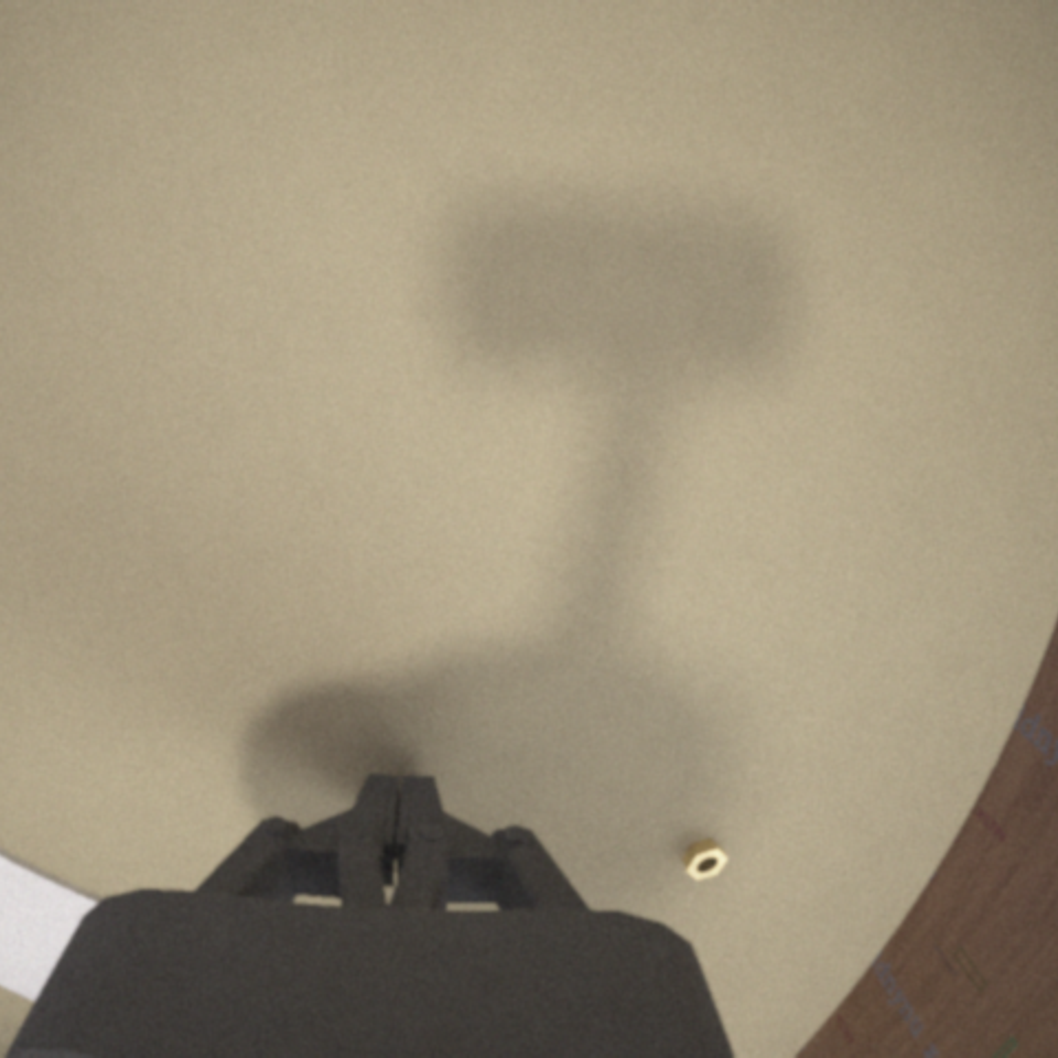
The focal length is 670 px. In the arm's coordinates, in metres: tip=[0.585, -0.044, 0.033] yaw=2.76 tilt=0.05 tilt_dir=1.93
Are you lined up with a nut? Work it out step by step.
Nut: at (706, 862)
Where the gripper would land: (401, 789)
Offset right in the image ≈ 0.079 m
Offset up in the image ≈ -0.030 m
Image right, in the arm's axes = (cos(yaw), sin(yaw)) = (cos(2.76), sin(2.76)) = (-0.928, 0.372)
Image up, in the arm's axes = (-sin(yaw), cos(yaw)) = (-0.372, -0.928)
Move = offset right * image right + offset up * image up = 0.079 * (-0.928, 0.372) + (-0.030) * (-0.372, -0.928) = (-0.062, 0.057) m
Target = tip + move = (0.585, -0.044) + (-0.062, 0.057) = (0.523, 0.013) m
Length of the move = sqrt((-0.062)^2 + 0.057^2) = 0.084 m
Lined up (within 0.02 m)? 0.084 >= 0.02, so no
